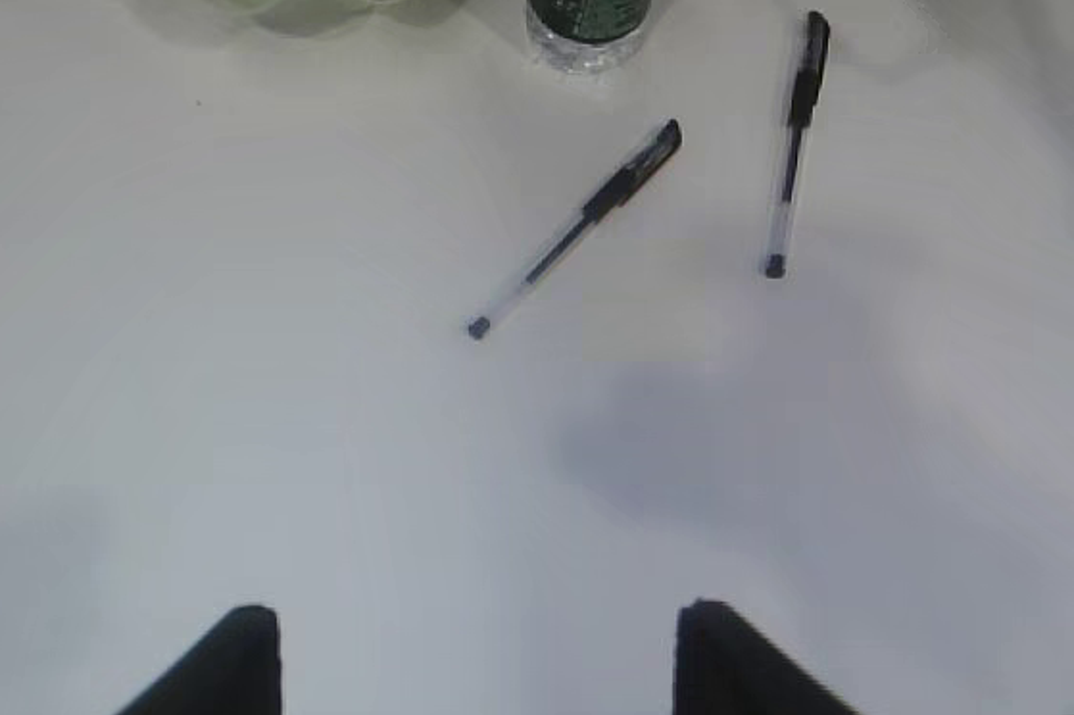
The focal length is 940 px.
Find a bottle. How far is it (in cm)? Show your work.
Pixel: (585, 31)
Edge pixels: (529, 32), (642, 32)
Size in the image = 642 - 529 = 113 px
Actual size: about 5.5 cm
Depth = focal length * actual size / size in the image = 940 * 5.5 / 113 = 45.8 cm
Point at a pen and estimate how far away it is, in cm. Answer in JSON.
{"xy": [636, 173], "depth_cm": 45.6}
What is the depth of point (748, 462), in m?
0.425
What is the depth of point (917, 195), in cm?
46.8
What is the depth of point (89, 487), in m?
0.406
